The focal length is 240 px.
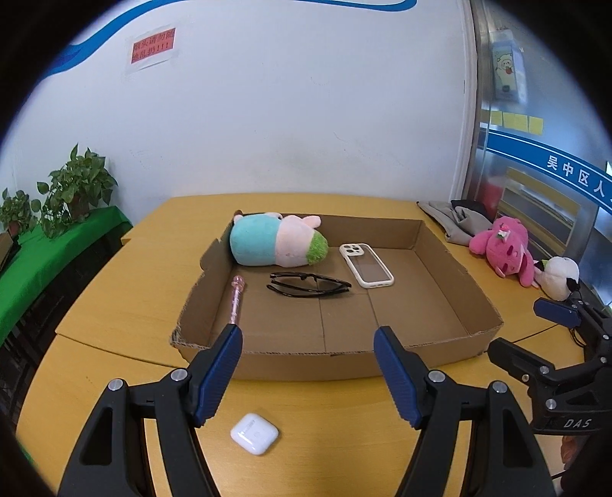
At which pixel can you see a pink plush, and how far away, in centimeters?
[504, 247], 45.4 centimeters

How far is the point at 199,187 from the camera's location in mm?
885

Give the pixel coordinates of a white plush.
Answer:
(558,271)

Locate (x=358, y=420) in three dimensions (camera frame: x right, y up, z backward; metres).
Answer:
(0.061, -0.183, -0.226)

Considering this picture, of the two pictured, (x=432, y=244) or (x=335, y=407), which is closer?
(x=335, y=407)

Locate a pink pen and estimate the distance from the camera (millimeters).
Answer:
(235, 298), 366 millimeters

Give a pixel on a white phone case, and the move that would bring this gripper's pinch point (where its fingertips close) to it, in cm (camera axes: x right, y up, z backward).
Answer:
[365,263], offset (12.3, 3.5, -35.1)

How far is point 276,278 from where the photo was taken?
43.6cm

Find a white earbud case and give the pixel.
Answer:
[253, 428]

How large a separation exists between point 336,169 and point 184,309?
805mm

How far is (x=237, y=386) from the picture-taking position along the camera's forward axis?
259 mm

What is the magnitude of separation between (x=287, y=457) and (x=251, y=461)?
39 millimetres

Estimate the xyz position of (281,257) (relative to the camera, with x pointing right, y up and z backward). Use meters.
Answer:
(-0.046, 0.012, -0.430)

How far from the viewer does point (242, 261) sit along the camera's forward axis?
0.431m

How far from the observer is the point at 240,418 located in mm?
222

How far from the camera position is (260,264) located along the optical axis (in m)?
0.443

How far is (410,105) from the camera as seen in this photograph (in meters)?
0.726

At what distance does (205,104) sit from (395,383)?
3.271 ft

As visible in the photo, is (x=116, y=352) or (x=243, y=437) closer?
(x=243, y=437)

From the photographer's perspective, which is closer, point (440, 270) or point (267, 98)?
point (440, 270)

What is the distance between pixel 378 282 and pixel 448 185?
832mm

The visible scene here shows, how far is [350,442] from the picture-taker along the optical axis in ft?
0.667

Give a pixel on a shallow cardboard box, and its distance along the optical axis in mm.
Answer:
(438, 262), 442 mm
